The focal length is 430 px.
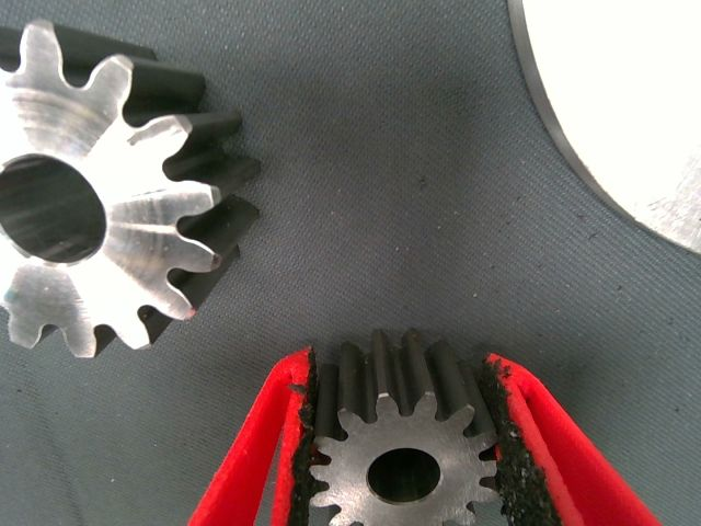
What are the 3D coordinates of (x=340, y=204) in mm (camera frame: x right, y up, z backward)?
(-4, 14, -93)

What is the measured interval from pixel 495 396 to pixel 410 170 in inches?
1.93

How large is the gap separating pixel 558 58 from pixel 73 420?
5.59 inches

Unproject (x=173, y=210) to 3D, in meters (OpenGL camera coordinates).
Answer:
(-0.027, 0.008, -0.062)

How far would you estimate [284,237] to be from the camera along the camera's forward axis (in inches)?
3.75

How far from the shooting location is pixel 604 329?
0.343 feet

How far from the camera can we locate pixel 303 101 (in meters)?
0.09

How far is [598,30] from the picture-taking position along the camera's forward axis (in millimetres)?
74

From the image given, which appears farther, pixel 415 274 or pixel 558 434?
pixel 415 274

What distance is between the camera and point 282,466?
71mm

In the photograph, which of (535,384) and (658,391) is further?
(658,391)

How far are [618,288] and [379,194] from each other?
61mm

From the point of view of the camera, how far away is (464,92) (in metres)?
0.08

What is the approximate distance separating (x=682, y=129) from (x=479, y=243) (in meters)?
0.04

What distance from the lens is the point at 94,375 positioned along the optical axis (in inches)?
4.27

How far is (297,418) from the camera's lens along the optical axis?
0.08m
